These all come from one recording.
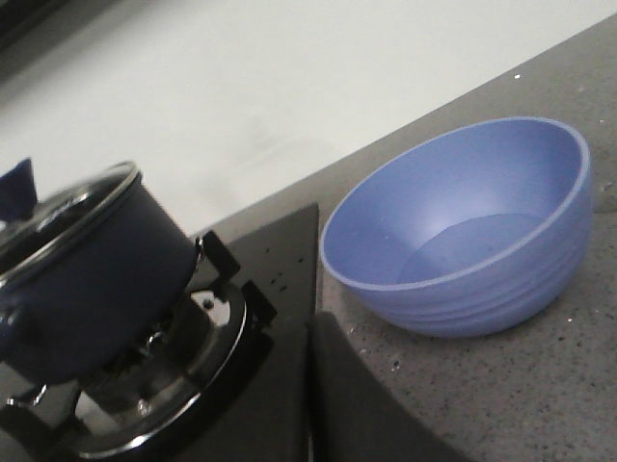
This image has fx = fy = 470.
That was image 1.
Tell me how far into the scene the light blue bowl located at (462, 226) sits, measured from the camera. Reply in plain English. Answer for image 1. Maybe 32.4 centimeters.
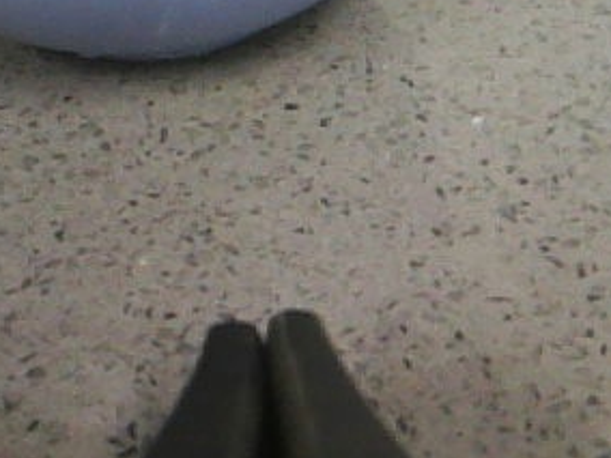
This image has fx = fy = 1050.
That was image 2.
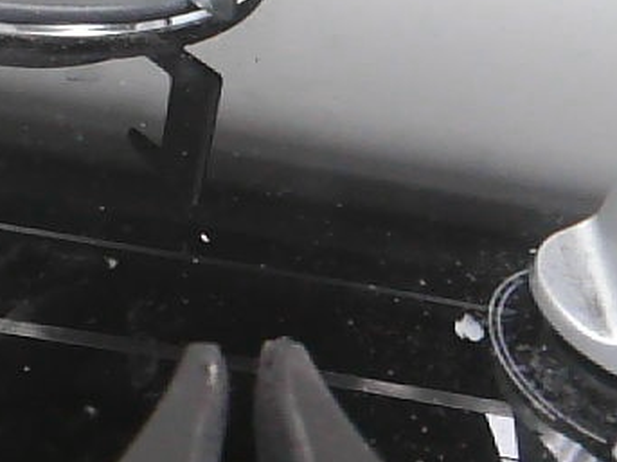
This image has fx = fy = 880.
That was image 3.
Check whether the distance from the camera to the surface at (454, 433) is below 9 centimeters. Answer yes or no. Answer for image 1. no
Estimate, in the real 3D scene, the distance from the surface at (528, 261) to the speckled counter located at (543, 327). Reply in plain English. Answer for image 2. My estimate is 1.4 centimeters.
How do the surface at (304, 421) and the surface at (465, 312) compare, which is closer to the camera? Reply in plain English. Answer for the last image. The surface at (304, 421) is closer.
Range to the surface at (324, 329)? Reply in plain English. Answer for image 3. Roughly 18.0 centimeters from the viewpoint.
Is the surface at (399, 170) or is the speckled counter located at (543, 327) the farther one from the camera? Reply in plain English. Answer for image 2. It would be the surface at (399, 170).
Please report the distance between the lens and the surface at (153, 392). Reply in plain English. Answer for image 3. The surface at (153, 392) sits about 15.8 centimeters away.
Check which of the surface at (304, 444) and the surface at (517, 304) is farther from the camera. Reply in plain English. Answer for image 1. It would be the surface at (517, 304).
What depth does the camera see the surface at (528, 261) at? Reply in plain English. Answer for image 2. Roughly 17.7 centimeters from the viewpoint.
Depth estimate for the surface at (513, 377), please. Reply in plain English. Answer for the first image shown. 23.2 centimeters from the camera.
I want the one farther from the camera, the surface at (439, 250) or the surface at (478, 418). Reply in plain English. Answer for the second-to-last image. Farther: the surface at (439, 250)
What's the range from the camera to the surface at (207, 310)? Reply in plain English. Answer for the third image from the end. Approximately 42.0 centimeters.
